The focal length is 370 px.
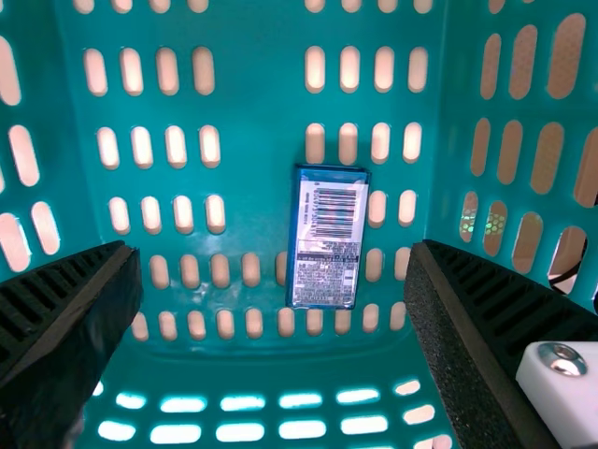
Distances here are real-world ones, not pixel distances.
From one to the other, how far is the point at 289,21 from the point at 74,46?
0.338 feet

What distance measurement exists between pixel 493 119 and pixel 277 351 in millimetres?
181

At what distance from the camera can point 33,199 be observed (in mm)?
161

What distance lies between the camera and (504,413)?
0.197ft

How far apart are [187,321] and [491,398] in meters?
0.195

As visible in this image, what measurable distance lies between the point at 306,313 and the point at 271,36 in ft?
0.521

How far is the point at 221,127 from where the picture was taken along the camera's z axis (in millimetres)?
189

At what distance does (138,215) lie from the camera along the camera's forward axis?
20.2 centimetres

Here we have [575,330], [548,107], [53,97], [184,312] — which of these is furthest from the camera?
[184,312]

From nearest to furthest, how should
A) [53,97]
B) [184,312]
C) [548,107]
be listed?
1. [548,107]
2. [53,97]
3. [184,312]

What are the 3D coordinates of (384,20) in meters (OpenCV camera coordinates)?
(0.042, -0.096, 0.176)

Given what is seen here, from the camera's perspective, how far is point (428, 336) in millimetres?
99

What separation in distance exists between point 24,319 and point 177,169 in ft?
0.416

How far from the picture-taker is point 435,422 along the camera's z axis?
0.630ft

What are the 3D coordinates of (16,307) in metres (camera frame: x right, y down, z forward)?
(-0.064, 0.020, 0.081)

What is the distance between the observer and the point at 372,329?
0.776 feet

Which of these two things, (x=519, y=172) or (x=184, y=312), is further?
(x=184, y=312)

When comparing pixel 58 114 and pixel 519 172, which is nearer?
pixel 519 172

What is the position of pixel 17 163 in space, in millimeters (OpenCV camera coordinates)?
(-119, -23, 153)

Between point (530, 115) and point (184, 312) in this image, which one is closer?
point (530, 115)

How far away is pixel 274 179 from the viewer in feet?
0.657

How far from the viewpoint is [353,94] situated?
0.187 meters

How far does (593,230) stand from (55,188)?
219 mm
